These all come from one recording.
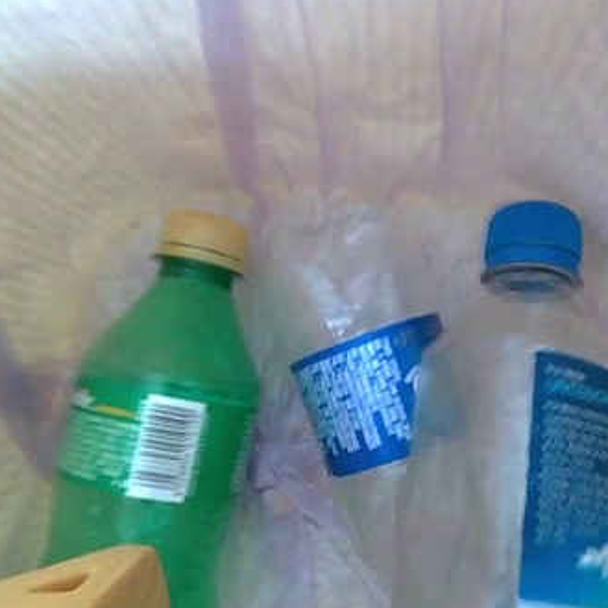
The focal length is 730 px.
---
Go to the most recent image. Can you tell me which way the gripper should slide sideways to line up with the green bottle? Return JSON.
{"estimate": "left"}

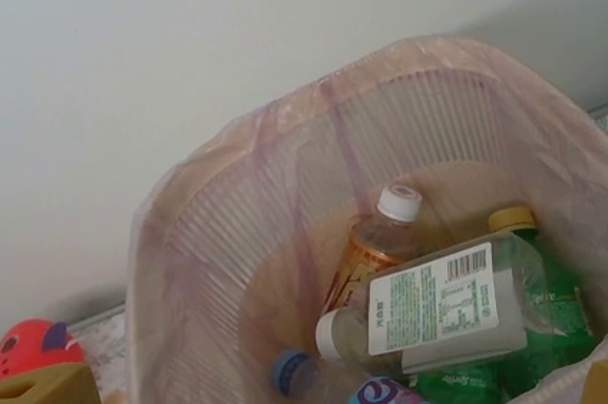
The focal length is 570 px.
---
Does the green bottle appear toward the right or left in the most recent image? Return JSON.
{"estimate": "right"}

